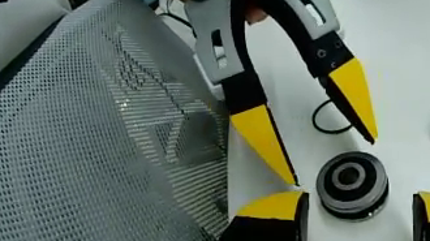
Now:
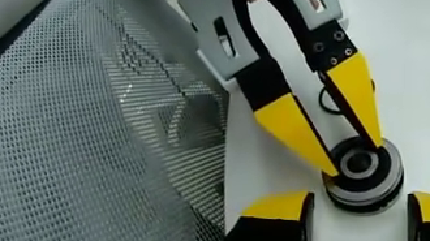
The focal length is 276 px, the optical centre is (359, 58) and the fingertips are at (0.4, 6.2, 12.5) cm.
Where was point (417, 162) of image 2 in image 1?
[401, 175]
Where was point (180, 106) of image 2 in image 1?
[178, 123]
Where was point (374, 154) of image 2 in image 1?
[362, 168]
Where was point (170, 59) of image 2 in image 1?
[169, 78]
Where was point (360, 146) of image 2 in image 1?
[350, 161]
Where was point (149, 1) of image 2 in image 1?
[150, 23]
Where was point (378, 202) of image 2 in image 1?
[366, 209]
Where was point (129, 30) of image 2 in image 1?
[130, 50]
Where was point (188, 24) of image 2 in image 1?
[186, 42]
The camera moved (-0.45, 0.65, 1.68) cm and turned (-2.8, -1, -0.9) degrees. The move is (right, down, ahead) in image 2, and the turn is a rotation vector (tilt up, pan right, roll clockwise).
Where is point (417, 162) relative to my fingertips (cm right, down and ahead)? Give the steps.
In image 1: (401, 175)
Lens distortion: noticeable, but triangulation still works here
With the camera's turn undone = (401, 175) rotated by (2.8, 1, 0.9) degrees = (403, 160)
Shift in x = 403 - 417 = -14 px
Pixels from centre = 403 - 359 = 44 px
Depth = (focal length · move right - pixels from centre · move ahead) / shift = (276 · (-0.45) - 44 · 1.68) / (-14) = (-124.2 - 73.92) / (-14) = -198.12 / (-14) = 14.2 cm
Right of the camera ≈ 3.2 cm
Down from the camera ≈ 5.7 cm
Offset = (right, down, depth) - fingertips = (3.2, 5.7, 14.2) - (0.4, 6.2, 12.5) = (2.8, -0.5, 1.7) cm
If I closed now, would that point be between the fingertips? no
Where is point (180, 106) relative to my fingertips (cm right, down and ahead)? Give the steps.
In image 1: (178, 123)
Lens distortion: too large to triangulate
Estimated depth ≈ 19.4 cm
Right of the camera ≈ -15.0 cm
Down from the camera ≈ 4.0 cm
Offset = (right, down, depth) - fingertips = (-15.0, 4.0, 19.4) - (0.4, 6.2, 12.5) = (-15.4, -2.2, 6.9) cm
If I closed now, would that point be between the fingertips? no
